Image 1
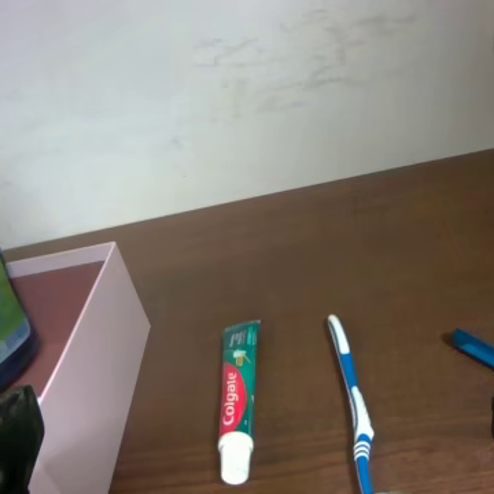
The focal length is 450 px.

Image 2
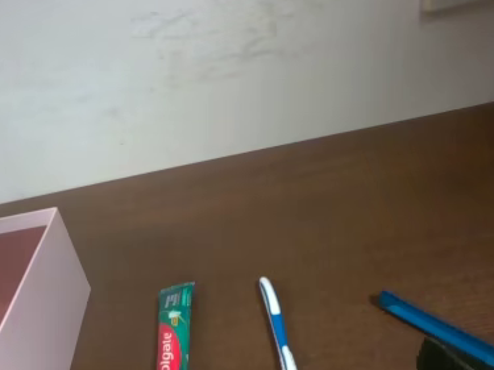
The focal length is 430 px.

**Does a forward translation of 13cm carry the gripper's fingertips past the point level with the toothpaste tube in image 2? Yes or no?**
no

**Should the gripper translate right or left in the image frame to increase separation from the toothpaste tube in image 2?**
right

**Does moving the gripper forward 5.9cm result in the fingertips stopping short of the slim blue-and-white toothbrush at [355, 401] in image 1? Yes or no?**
yes

